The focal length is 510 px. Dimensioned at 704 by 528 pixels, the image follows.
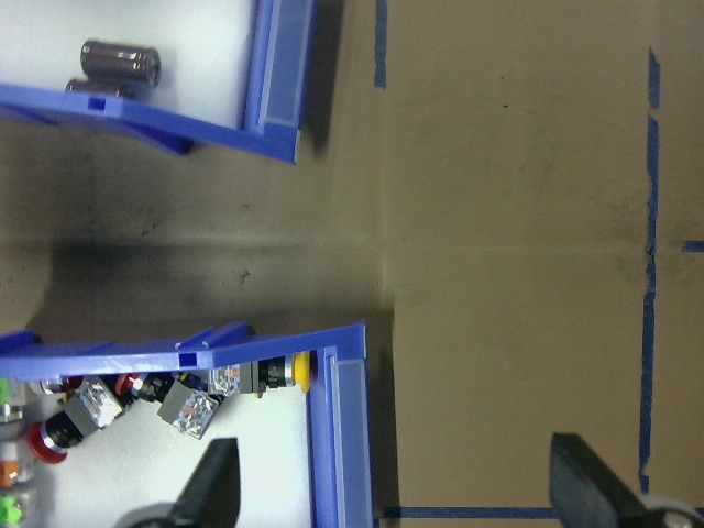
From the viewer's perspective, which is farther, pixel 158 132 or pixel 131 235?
pixel 131 235

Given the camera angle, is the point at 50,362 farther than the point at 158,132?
No

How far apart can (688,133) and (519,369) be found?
0.252 metres

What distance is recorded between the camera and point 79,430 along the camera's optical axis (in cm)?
39.0

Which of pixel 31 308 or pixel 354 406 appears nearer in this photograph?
pixel 354 406

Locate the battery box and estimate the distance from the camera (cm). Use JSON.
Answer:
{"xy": [165, 121], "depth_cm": 31.9}

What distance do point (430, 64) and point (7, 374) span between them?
1.282 ft

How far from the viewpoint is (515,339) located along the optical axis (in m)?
0.447

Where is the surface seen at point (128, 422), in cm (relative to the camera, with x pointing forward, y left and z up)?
(42.6, 19.1, -13.4)

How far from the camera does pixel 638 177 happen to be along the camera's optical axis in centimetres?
44.3

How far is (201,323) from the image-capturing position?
1.471 feet

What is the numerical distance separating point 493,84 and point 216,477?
41.0cm

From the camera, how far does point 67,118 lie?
0.348 metres

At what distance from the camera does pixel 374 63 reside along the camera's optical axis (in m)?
0.441

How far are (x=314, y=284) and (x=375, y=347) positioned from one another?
78mm

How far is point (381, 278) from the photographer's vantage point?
0.446 metres

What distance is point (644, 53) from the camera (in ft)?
1.442

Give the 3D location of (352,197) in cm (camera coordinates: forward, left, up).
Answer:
(44.5, 0.3, 5.7)
